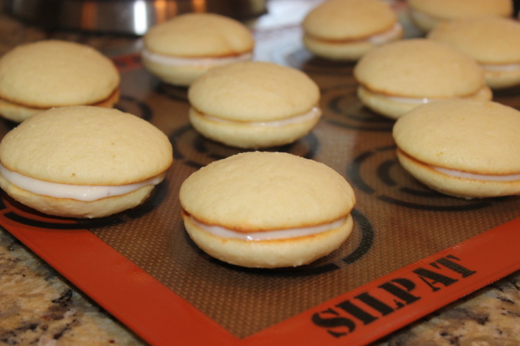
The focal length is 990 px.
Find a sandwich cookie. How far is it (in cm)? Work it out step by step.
Location: (267, 210)
Edges: (182, 207), (350, 211)
Span in the image = √((350 - 182)² + (211 - 207)²) = 168 px
Physical span ≈ 5.9 cm
Distance from the camera = focal length × physical span / span in the image = 990 × 5.9 / 168 = 34.8 cm
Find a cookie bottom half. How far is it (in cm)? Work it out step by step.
Location: (270, 248)
Edges: (199, 246), (339, 246)
Span in the image = 339 - 199 = 140 px
Physical span ≈ 4.9 cm
Distance from the camera = focal length × physical span / span in the image = 990 × 4.9 / 140 = 34.6 cm
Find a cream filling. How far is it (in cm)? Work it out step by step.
Location: (270, 232)
Edges: (198, 227), (345, 221)
Span in the image = √((345 - 198)² + (227 - 221)²) = 147 px
Physical span ≈ 5.1 cm
Distance from the camera = focal length × physical span / span in the image = 990 × 5.1 / 147 = 34.3 cm
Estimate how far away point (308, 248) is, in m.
0.34
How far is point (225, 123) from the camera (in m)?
0.45
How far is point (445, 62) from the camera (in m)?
0.49
